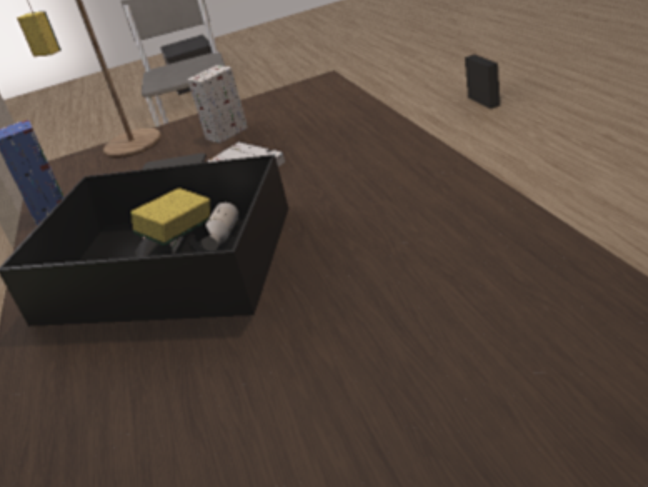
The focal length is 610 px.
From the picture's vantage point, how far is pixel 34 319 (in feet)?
3.283

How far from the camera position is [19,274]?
0.945m

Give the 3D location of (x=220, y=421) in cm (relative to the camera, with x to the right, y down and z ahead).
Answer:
(-13.0, 22.0, 77.6)

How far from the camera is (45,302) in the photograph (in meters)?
0.974

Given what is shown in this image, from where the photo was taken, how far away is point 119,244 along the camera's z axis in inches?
46.19

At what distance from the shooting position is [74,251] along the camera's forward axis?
1.138 m

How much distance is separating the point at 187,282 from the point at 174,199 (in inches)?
6.83

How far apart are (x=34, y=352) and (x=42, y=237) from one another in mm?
209

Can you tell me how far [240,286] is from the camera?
89.8 centimetres

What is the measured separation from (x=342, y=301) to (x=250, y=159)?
34.8cm

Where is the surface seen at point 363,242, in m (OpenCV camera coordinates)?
(0.067, -0.003, 1.030)

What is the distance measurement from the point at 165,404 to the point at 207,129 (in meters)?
0.852

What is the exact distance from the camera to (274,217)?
3.497 feet

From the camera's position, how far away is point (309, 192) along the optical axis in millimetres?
1205

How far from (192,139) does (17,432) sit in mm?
901

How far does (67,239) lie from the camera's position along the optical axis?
1119 mm

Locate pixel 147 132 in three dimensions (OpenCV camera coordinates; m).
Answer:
(-0.483, -0.302, 1.616)

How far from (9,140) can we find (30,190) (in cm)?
11.9
